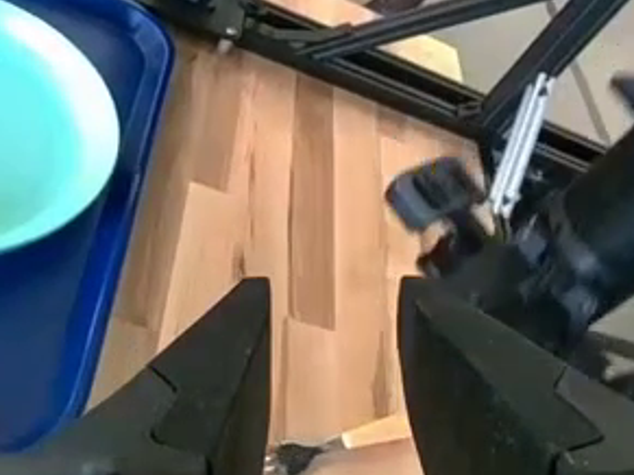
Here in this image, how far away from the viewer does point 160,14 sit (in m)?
0.67

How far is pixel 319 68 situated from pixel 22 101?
0.33 metres

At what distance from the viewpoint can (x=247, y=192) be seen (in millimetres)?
601

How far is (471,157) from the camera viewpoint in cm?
80.4

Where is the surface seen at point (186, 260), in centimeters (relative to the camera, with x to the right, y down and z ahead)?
(-9.9, 1.6, 52.8)

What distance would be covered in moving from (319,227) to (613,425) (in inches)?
21.71

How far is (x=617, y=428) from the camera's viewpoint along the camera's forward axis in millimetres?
65

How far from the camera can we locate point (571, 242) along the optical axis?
1.044 ft

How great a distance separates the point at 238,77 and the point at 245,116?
2.25 inches

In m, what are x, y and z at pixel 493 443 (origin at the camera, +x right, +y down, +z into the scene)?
(0.018, 0.021, 0.075)

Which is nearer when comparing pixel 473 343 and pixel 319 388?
pixel 473 343

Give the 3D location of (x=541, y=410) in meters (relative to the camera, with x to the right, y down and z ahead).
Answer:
(0.021, 0.016, 0.069)

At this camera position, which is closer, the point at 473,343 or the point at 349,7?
the point at 473,343

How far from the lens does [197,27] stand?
688 millimetres

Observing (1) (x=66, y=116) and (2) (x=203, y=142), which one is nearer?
(1) (x=66, y=116)

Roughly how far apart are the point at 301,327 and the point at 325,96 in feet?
0.97

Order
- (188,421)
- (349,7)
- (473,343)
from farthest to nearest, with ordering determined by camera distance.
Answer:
(349,7) > (473,343) > (188,421)

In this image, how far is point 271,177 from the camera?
626 millimetres

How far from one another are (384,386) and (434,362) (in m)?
0.47

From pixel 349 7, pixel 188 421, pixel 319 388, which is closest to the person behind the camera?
pixel 188 421

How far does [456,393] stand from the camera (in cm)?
8.3

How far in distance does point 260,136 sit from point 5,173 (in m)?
0.24

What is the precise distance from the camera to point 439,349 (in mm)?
88
